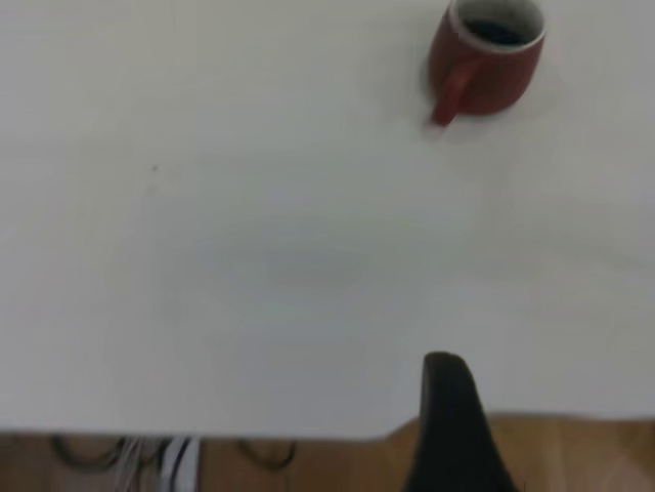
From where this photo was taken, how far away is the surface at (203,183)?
0.544 meters
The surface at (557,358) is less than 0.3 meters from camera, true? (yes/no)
no
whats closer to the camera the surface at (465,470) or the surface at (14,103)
the surface at (465,470)
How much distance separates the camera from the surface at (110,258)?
0.512 meters
